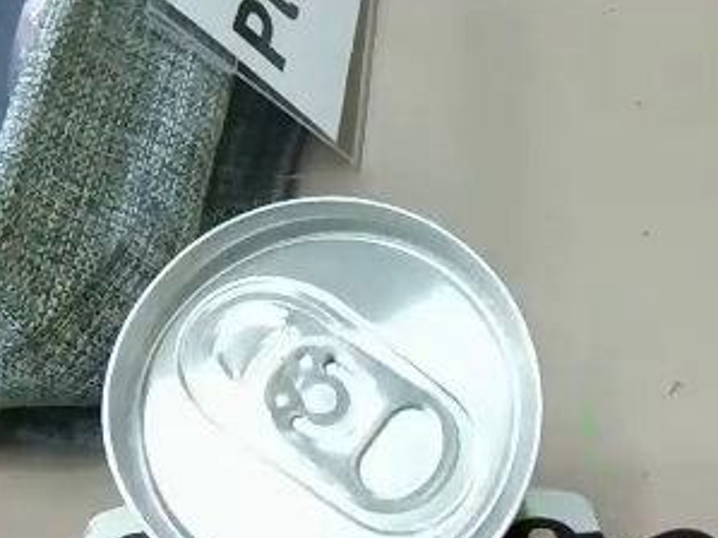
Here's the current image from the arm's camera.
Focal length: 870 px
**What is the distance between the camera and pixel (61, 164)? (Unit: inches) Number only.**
7

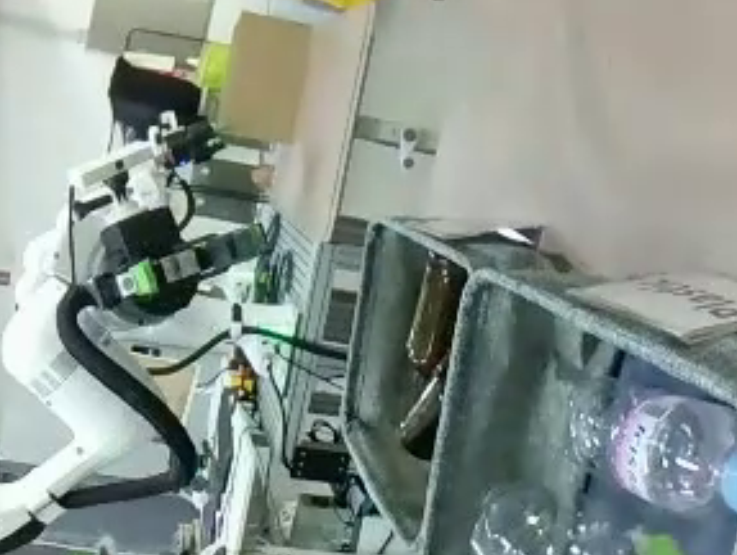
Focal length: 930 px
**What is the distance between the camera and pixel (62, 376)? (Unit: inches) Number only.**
32

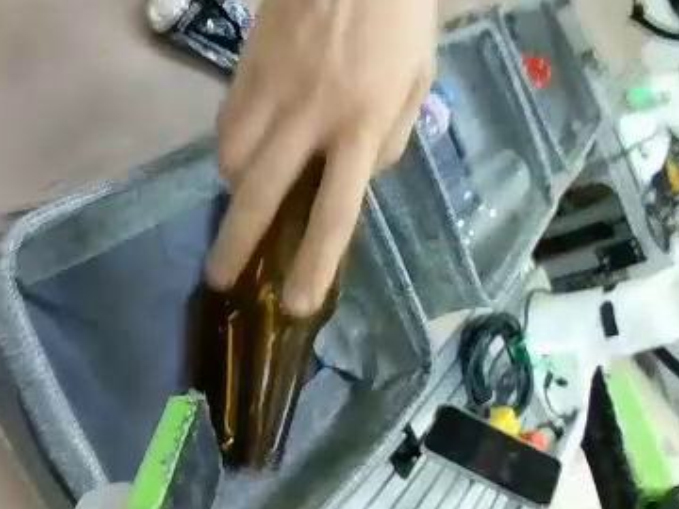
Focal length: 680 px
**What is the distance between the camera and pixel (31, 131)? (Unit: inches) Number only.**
15

